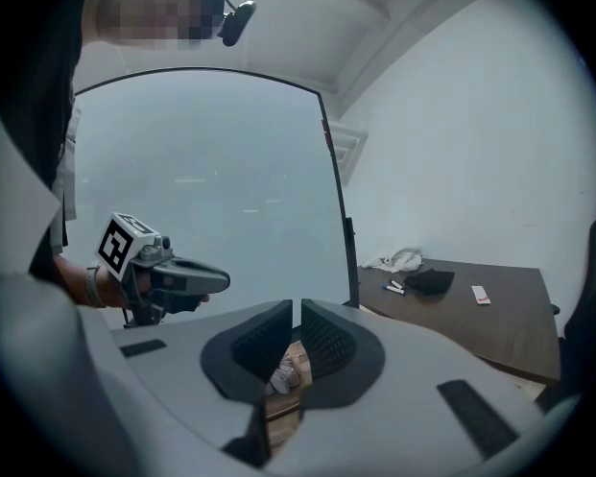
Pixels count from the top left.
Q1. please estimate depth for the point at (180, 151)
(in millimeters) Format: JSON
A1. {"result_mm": 269}

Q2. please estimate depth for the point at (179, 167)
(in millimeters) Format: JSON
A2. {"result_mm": 272}

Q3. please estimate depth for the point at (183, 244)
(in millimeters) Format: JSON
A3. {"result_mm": 285}

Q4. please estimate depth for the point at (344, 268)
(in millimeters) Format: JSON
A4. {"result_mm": 510}

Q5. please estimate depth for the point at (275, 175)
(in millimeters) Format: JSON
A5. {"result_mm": 397}

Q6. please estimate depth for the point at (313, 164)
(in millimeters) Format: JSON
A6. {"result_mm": 457}

